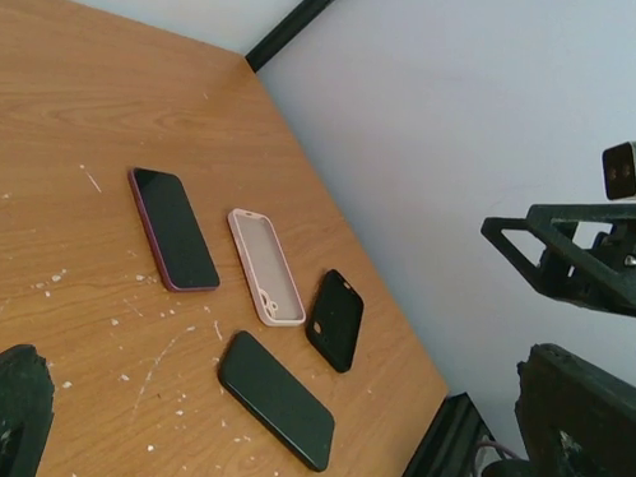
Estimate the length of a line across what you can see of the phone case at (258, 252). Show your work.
Real span: about 15.7 cm
Endpoints: (242, 209), (286, 325)
Span in the image = sqrt((286 - 242)^2 + (325 - 209)^2) = 124 px
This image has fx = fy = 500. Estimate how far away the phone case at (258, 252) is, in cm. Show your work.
Distance = focal length * real span / span in the image = 500 * 15.7 / 124 = 63.3 cm
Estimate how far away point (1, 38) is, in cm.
50.4
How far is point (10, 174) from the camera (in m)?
0.420
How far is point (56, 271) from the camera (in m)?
0.401
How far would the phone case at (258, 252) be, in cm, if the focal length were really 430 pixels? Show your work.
Distance = focal length * real span / span in the image = 430 * 15.7 / 124 = 54.4 cm
